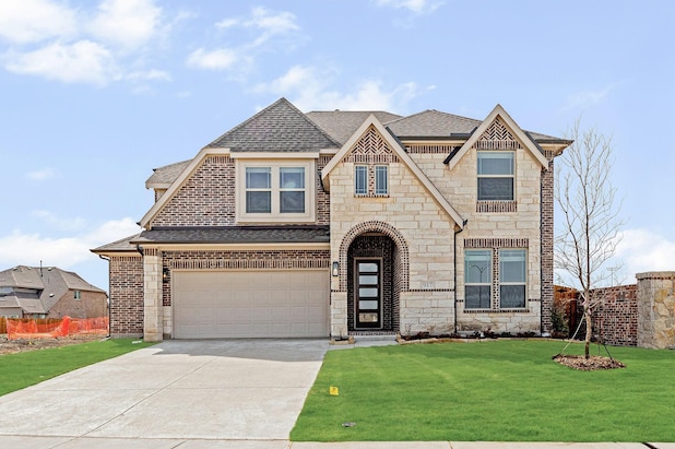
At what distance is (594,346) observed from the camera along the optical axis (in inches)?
686

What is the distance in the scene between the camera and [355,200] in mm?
19459

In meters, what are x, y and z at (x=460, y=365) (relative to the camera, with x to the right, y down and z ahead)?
(2.70, 3.09, 13.53)

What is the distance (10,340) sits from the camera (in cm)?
2788

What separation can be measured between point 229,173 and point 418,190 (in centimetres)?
672

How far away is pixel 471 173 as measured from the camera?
809 inches

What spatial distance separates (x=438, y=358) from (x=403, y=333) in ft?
14.5

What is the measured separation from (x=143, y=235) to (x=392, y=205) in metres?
8.34

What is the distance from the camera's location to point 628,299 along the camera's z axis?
18.3m

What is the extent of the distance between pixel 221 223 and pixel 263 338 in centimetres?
422

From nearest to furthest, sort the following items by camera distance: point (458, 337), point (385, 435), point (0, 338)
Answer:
point (385, 435)
point (458, 337)
point (0, 338)

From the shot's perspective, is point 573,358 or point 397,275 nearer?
point 573,358

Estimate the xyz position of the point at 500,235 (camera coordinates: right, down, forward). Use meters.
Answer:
(5.40, 0.36, 20.39)

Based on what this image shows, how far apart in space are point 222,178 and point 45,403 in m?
11.5

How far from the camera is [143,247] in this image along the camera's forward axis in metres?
20.1

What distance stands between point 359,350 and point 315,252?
472 centimetres

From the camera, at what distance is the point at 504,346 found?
56.1 feet

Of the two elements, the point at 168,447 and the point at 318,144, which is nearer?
the point at 168,447

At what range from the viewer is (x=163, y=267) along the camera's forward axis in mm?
20567

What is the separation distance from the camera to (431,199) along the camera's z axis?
19.5m

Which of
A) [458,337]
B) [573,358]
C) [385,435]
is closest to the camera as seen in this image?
[385,435]

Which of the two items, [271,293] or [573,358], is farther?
[271,293]

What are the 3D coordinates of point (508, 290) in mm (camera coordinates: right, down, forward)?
(5623, 2155, 20276)
